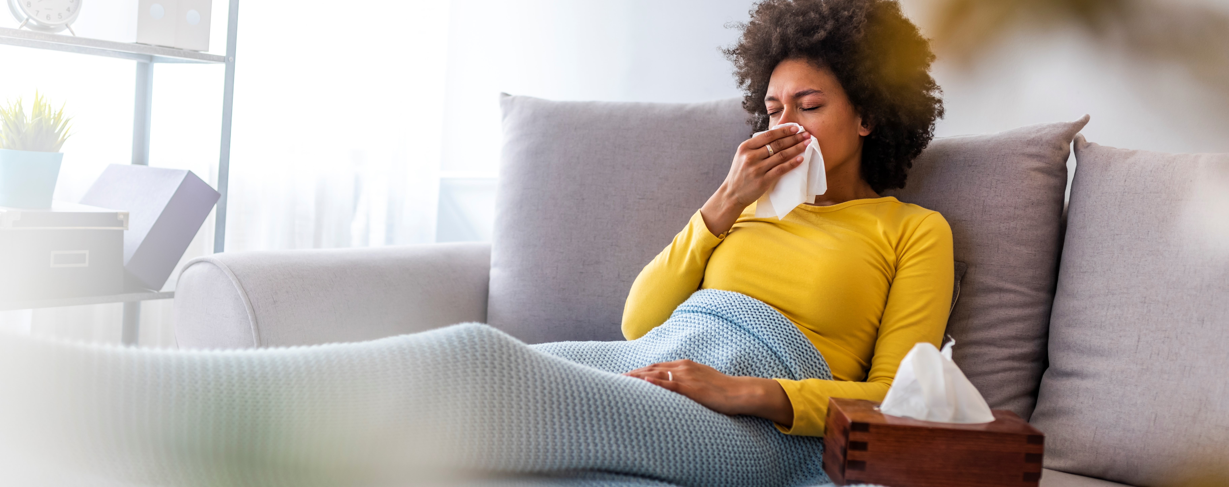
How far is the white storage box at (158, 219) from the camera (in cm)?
178.7
